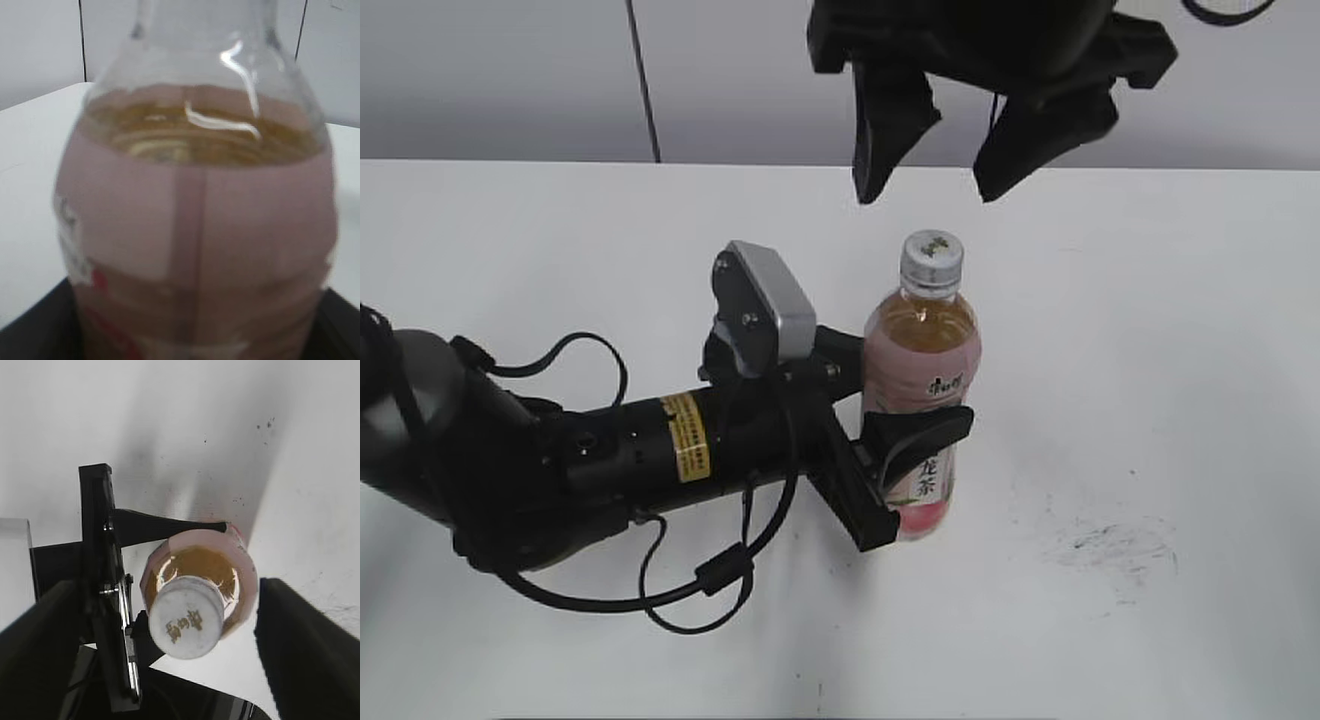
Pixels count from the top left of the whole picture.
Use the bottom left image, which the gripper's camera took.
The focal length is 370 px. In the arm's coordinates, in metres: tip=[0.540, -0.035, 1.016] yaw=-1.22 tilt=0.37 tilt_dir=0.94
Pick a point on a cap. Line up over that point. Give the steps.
Cap: at (185, 616)
Where the gripper would land: (183, 581)
Offset right in the picture: about 0.002 m
Offset up in the picture: about -0.012 m
Picture right, in the arm's axes = (cos(yaw), sin(yaw)) = (cos(-1.22), sin(-1.22)) = (0.344, -0.939)
Picture up, in the arm's axes = (-sin(yaw), cos(yaw)) = (0.939, 0.344)
Move = offset right * picture right + offset up * picture up = 0.002 * (0.344, -0.939) + (-0.012) * (0.939, 0.344) = (-0.011, -0.006) m
New position = tip + move = (0.540, -0.035) + (-0.011, -0.006) = (0.529, -0.041) m
Distance to move = sqrt((-0.011)^2 + (-0.006)^2) = 0.013 m
Lined up before the move (within 0.02 m)? 0.013 < 0.02, so yes
